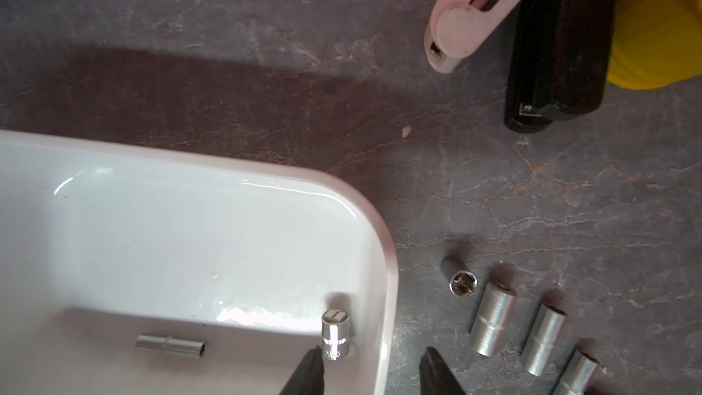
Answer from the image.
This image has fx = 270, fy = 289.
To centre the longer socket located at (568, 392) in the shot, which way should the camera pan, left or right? Right
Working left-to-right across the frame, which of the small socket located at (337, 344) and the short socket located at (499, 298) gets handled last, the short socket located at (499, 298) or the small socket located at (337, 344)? The short socket
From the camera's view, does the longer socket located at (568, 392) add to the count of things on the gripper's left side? No
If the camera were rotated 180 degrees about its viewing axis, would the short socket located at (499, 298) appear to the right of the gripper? No
